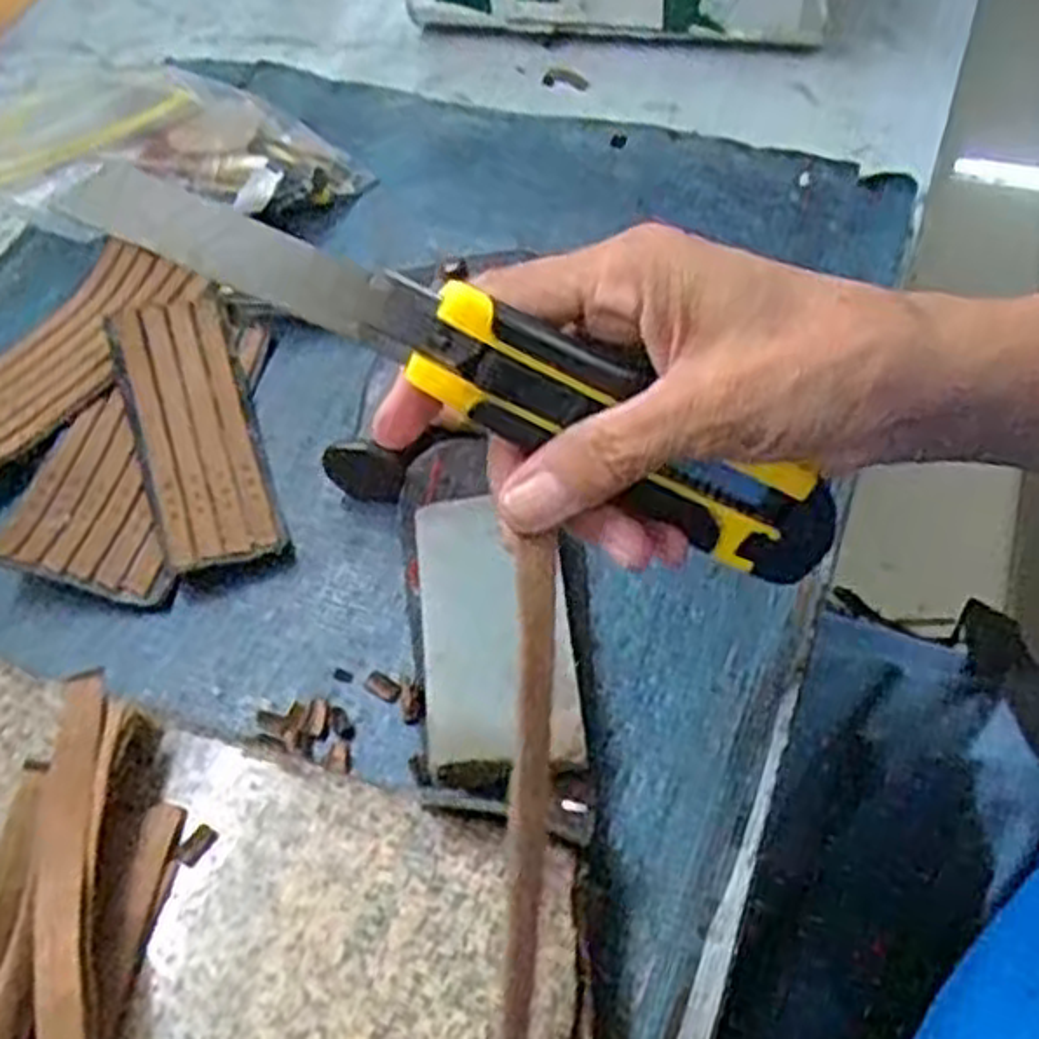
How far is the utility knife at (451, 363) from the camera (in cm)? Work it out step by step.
Edge pixels: (117, 162), (834, 540)
Real span parallel to the image plane ≈ 20.7 cm
Span in the image = √((834 − 117)² + (540 − 162)²) = 811 px
Focal length ≈ 1110 px
Distance from the camera = focal length × real span ÷ span in the image = 1110 × 20.7 ÷ 811 = 28.3 cm
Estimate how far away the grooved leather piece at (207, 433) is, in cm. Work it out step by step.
Edge pixels: (157, 301), (225, 566)
Real span parallel to the image plane ≈ 11.5 cm
Span in the image = √((225 − 157)² + (566 − 301)²) = 274 px
Distance from the camera = focal length × real span ÷ span in the image = 1110 × 11.5 ÷ 274 = 46.6 cm
